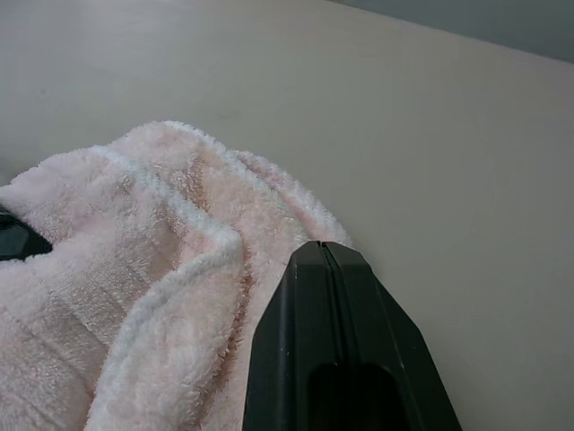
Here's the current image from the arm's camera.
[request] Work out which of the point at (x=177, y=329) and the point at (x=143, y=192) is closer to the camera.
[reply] The point at (x=177, y=329).
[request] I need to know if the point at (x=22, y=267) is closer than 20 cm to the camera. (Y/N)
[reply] Y.
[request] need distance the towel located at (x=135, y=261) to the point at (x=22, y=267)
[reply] ~3.0 cm.
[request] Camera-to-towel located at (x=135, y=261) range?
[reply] ~10.4 cm.
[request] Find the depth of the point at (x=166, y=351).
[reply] ~8.8 cm.
